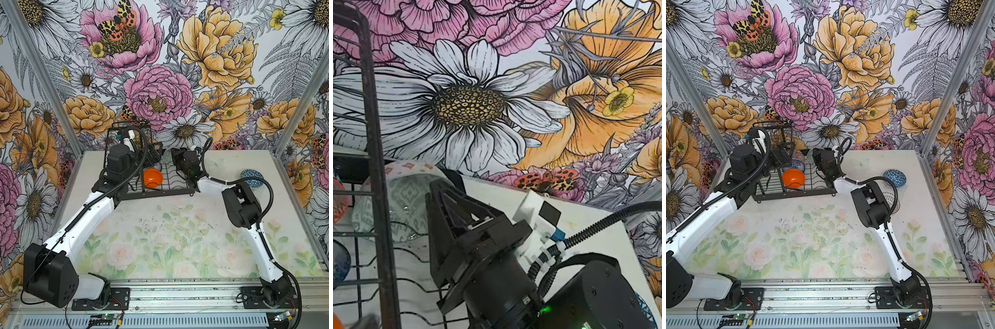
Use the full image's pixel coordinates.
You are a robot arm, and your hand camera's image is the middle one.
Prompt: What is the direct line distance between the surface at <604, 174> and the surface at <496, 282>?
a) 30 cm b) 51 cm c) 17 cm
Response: b)

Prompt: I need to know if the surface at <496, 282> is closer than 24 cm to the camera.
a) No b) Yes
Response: a)

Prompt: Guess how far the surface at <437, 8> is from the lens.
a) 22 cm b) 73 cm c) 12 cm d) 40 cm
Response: d)

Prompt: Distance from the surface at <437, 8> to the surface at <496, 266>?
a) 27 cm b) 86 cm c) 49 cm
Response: a)

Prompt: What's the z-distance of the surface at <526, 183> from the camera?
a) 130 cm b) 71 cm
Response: b)

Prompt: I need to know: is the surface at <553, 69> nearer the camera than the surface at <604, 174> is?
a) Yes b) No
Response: a)

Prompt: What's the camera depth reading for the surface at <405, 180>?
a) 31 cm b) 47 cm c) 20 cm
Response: b)

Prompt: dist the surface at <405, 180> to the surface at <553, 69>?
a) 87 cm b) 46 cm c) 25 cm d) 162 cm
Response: c)

